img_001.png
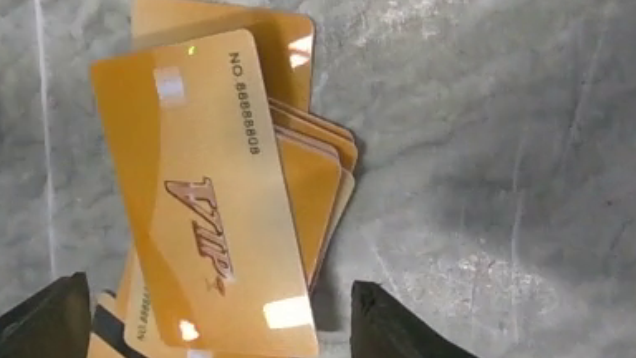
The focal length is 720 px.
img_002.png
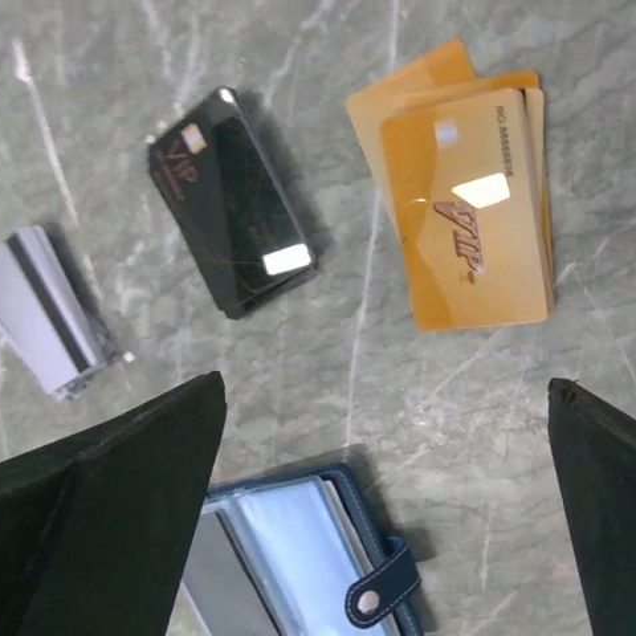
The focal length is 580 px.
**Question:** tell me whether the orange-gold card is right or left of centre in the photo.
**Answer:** right

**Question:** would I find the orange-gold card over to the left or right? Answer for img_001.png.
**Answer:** left

